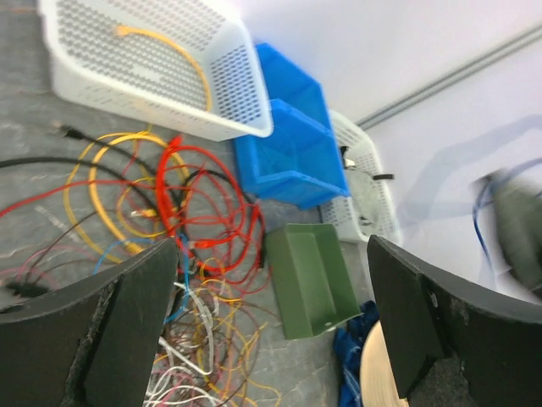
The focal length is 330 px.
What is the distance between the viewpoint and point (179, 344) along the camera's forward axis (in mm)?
425

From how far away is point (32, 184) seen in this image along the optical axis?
1.192ft

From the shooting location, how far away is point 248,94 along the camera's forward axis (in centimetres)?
60.7

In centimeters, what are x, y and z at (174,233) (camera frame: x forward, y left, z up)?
(45.1, 13.8, -3.9)

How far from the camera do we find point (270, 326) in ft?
1.842

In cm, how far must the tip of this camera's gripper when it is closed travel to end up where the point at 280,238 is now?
44.7

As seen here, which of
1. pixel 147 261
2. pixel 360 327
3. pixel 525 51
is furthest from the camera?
pixel 525 51

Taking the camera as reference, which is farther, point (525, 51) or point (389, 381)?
point (525, 51)

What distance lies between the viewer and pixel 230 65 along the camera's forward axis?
0.634 m

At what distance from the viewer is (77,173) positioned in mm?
404

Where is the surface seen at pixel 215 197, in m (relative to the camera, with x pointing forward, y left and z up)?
(0.567, 0.103, 0.012)

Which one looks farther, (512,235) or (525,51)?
(525,51)

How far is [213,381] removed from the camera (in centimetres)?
44.3

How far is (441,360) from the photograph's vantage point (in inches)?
3.31

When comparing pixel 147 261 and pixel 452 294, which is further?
pixel 147 261

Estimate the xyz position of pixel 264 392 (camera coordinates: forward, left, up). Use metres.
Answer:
(0.504, 0.017, -0.287)

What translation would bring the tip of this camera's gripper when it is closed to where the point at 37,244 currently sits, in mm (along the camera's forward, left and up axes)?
(198, 251, -24)

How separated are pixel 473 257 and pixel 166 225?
2.306 ft

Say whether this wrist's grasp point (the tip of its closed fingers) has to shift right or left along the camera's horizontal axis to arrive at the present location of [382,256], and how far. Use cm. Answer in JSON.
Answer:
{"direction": "right", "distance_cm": 4.3}

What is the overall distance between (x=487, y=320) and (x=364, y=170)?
94.7cm

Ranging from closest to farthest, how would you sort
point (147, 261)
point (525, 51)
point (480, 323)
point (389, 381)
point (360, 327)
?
point (480, 323) → point (147, 261) → point (389, 381) → point (360, 327) → point (525, 51)

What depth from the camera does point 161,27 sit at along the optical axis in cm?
58.1

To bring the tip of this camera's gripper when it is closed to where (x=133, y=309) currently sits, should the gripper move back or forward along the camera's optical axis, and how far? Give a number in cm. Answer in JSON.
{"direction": "back", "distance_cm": 4.6}

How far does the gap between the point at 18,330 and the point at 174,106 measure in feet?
1.334

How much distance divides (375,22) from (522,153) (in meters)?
0.447

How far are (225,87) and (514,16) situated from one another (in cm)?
66.4

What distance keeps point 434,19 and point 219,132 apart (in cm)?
53.9
